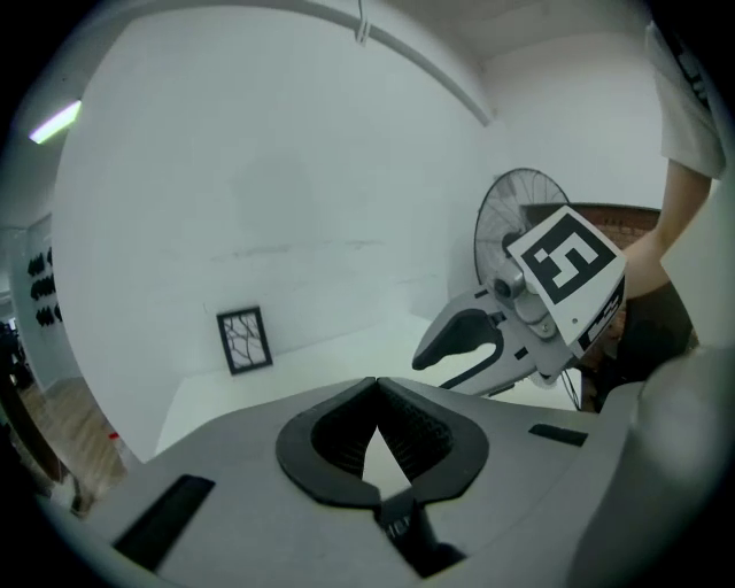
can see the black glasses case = False
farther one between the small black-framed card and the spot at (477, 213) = The spot at (477, 213)
